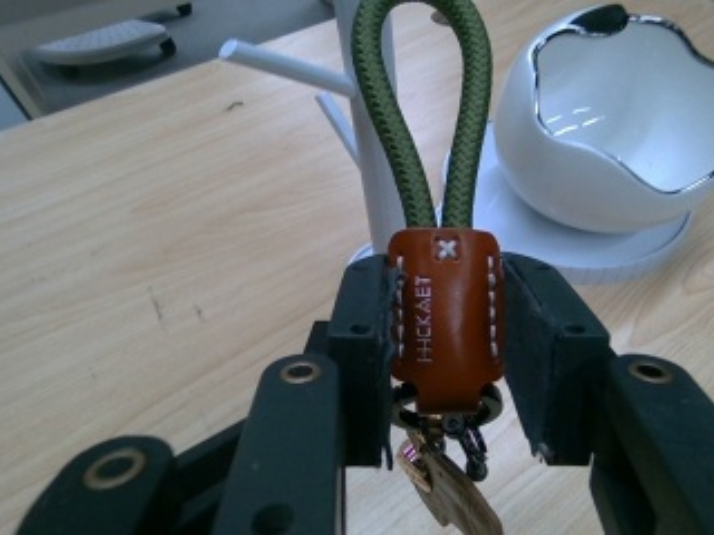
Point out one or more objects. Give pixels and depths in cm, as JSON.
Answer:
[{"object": "side peg", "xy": [282, 70], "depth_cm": 16.1}]

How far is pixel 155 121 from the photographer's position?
17.12 inches

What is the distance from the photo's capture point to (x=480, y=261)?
0.290 feet

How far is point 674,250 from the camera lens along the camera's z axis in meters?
0.29

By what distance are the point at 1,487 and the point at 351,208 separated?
238mm

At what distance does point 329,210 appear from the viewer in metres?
0.34

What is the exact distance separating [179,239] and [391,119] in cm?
26.9

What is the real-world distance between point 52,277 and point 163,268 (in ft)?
0.23

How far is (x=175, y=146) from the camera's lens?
408mm

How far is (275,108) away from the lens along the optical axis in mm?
432

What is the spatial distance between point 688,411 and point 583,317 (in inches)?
0.82

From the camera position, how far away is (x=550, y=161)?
0.24 m

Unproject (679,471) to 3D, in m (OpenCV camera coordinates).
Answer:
(0.036, 0.023, 0.050)

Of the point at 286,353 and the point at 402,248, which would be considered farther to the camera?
the point at 286,353

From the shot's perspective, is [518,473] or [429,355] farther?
[518,473]

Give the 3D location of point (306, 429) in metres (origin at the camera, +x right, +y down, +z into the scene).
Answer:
(-0.006, 0.020, 0.060)

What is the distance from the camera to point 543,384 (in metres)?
0.08

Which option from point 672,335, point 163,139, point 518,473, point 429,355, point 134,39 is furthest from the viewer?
point 134,39
